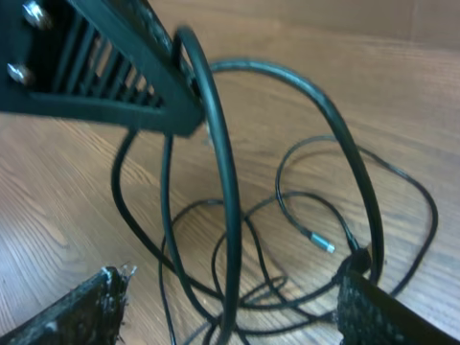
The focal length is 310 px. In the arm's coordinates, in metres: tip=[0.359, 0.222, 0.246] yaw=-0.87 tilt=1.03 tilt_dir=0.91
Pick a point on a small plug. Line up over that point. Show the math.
Small plug: pixel (318, 240)
Where the gripper would land: (320, 341)
Offset right in the picture ≈ 0.011 m
Offset up in the picture ≈ 0.100 m
Picture right, in the arm's axes = (cos(yaw), sin(yaw)) = (cos(-0.87), sin(-0.87)) = (0.645, -0.764)
Picture up, in the arm's axes = (-sin(yaw), cos(yaw)) = (0.764, 0.645)
Move = offset right × picture right + offset up × picture up = 0.011 × (0.645, -0.764) + 0.100 × (0.764, 0.645) = (0.083, 0.056) m
Target = tip + move = (0.359, 0.222) + (0.083, 0.056) = (0.442, 0.278) m
Length of the move = √(0.083² + 0.056²) = 0.100 m
Already lined up (within 0.02 m)? 0.100 ≥ 0.02, so no
